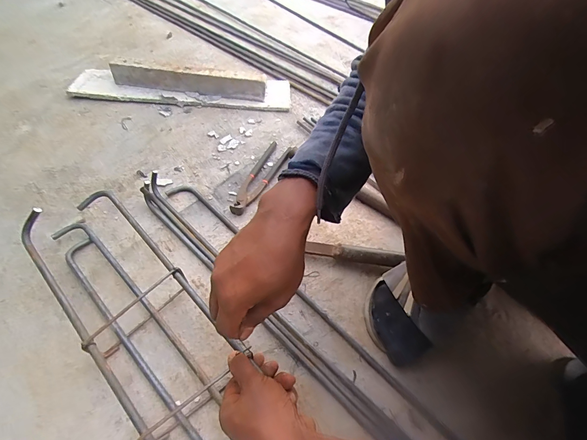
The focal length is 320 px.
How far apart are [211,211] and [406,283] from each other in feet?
1.206

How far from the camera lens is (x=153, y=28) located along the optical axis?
1134 mm

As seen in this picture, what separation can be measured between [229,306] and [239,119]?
608mm

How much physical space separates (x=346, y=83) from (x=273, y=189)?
153mm

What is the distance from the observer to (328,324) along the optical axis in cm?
49.4

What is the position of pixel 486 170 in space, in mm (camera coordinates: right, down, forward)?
(84, -22, 141)

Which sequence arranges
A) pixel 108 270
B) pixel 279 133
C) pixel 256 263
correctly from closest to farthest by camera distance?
pixel 256 263
pixel 108 270
pixel 279 133

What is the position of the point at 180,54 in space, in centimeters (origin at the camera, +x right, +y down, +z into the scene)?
(-35.0, -51.2, 99.3)

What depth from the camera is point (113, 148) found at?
711 mm

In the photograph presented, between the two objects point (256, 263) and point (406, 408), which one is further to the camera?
point (406, 408)

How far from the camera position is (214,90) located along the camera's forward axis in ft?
2.729

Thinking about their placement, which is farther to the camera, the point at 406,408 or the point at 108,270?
the point at 108,270

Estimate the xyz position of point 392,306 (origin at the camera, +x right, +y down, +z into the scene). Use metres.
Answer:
(0.147, 0.129, 0.480)

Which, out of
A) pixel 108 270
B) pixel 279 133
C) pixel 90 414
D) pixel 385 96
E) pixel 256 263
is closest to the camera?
pixel 385 96

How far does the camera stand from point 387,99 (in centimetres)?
15.6

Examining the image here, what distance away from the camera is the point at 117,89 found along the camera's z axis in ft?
2.720

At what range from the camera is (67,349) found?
442 millimetres

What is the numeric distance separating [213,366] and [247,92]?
2.170 feet

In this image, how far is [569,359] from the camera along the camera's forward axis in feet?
1.529

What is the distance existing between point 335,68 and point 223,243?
768 millimetres

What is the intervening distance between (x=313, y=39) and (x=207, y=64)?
15.73 inches

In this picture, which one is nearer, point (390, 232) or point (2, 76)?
point (390, 232)

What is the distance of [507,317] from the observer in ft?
1.744
